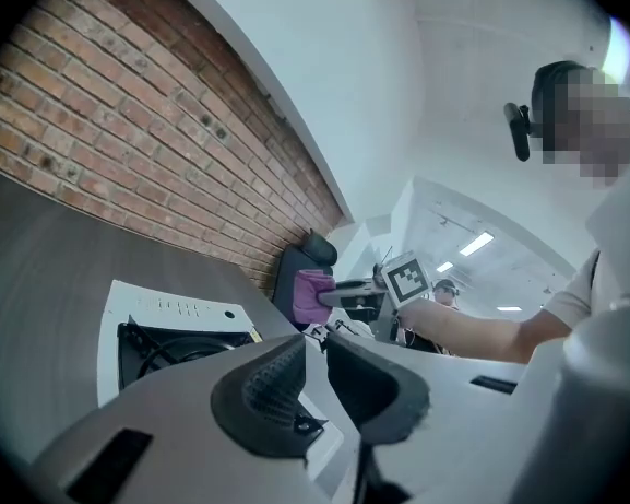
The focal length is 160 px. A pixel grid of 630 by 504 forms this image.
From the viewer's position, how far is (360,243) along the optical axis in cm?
151.9

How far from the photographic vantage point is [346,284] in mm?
338

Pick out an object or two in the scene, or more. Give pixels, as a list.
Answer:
- brick wall [126,143]

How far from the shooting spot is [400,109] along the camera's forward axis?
0.987 meters

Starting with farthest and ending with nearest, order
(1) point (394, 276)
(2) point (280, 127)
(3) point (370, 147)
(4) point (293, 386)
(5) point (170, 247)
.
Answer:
(3) point (370, 147)
(2) point (280, 127)
(5) point (170, 247)
(1) point (394, 276)
(4) point (293, 386)

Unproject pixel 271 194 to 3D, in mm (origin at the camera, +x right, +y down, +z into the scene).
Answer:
(-214, -285, 772)

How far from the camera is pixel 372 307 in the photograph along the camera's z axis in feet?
0.873

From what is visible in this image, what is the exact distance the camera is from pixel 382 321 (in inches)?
9.91

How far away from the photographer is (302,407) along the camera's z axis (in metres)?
0.178

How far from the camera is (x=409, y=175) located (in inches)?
50.76

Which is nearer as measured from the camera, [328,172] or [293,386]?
[293,386]

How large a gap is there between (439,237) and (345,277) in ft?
10.740

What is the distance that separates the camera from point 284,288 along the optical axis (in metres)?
0.949

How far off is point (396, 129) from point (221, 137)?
1312 mm

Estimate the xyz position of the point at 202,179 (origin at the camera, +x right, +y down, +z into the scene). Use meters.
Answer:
(-0.406, -0.263, 0.503)

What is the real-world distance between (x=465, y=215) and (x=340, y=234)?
8.854 feet

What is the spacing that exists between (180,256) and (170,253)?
0.123 feet

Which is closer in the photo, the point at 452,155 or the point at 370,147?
the point at 370,147
